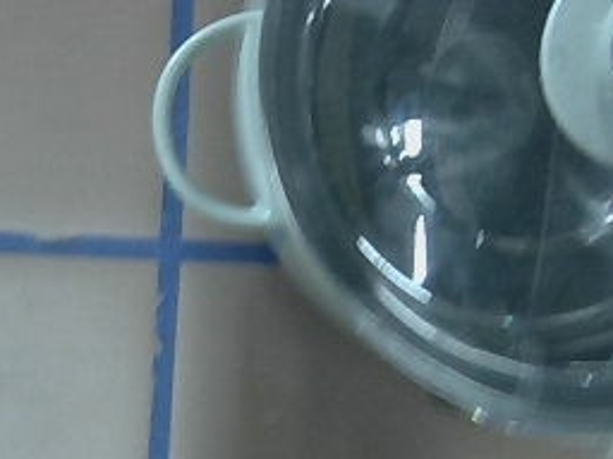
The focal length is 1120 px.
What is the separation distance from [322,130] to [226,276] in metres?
0.132

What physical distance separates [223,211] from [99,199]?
0.135m

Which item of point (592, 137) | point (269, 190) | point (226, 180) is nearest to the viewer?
point (592, 137)

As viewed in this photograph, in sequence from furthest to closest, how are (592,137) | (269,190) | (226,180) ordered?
(226,180), (269,190), (592,137)

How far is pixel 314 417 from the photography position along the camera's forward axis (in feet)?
1.695

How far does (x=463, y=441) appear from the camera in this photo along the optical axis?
52.4cm

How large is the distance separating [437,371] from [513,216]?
0.358 feet

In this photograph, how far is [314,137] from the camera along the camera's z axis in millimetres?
384

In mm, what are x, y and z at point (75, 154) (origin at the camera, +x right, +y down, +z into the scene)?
(-103, -34, 499)

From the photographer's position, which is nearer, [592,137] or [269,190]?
[592,137]

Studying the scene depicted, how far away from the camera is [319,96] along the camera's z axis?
39.3cm

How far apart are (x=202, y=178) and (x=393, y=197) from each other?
9.3cm

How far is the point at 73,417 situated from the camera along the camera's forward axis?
1.659 feet

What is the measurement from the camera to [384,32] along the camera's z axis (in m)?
0.440

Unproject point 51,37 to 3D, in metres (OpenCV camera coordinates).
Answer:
(-0.112, -0.085, 0.494)

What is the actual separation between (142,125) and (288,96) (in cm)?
14.0

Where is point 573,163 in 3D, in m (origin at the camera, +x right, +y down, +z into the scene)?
(0.107, -0.026, 0.460)

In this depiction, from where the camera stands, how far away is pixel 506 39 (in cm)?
45.9

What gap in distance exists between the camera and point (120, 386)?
0.507 metres

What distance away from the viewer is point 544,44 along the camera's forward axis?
1.146 ft

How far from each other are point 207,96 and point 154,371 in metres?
0.127
